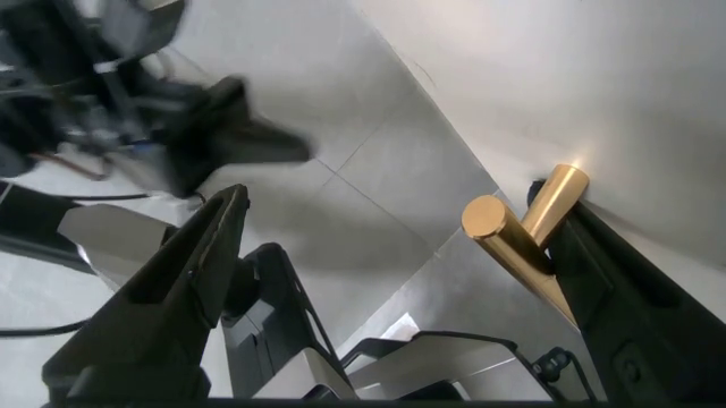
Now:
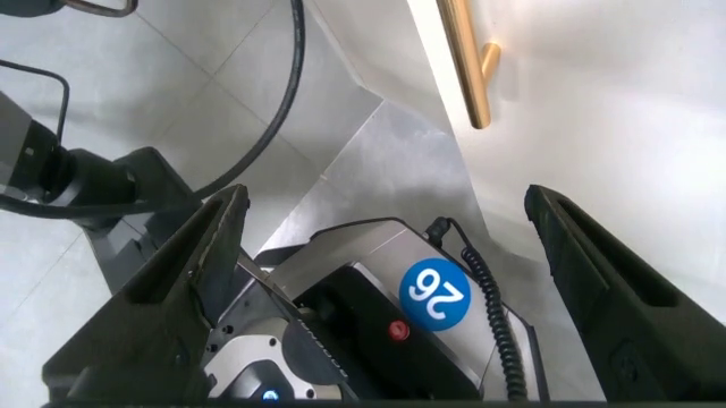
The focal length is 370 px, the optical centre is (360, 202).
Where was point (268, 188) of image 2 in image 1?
[380, 265]
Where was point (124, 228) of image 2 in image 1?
[246, 322]
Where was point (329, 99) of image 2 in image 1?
[447, 184]
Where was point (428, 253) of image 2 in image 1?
[535, 393]
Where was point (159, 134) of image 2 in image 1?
[288, 220]
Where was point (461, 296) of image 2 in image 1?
out of view
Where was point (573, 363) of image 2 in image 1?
out of view
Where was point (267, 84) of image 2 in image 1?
[385, 175]
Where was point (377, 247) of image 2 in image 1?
[480, 370]
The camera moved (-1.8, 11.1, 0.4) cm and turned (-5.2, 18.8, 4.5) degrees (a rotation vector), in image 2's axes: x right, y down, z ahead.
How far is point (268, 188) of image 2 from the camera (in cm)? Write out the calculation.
Same point in image 1: (380, 265)
Lens distortion: small
Without the rotation = (380, 265) rotated by (5.2, -18.8, -4.5) degrees = (260, 235)
Disparity in y = 235 - 188 = 47 px
Pixels from centre = 235 - 202 = 33 px
Depth = (focal length * move down - pixels from centre * move ahead) / disparity = (370 * 11.1 - 33 * 0.4) / 47 = (4107 - 13.2) / 47 = 4093.8 / 47 = 87.1 cm
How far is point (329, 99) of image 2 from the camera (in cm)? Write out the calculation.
Same point in image 1: (447, 184)
Lens distortion: small
Without the rotation = (447, 184) rotated by (5.2, -18.8, -4.5) degrees = (321, 149)
Disparity in y = 149 - 99 = 50 px
Pixels from centre = 149 - 202 = -53 px
Depth = (focal length * move down - pixels from centre * move ahead) / disparity = (370 * 11.1 - (-53) * 0.4) / 50 = (4107 - (-21.2)) / 50 = 4128.2 / 50 = 82.6 cm
